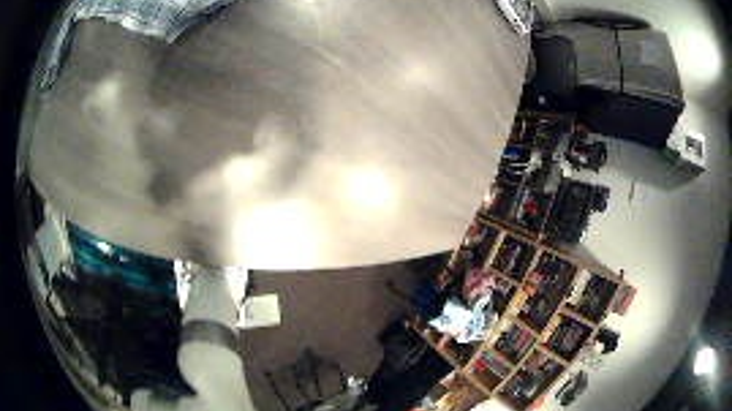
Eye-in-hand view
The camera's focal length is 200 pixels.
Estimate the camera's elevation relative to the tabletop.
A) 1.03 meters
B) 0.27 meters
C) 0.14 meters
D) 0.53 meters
B
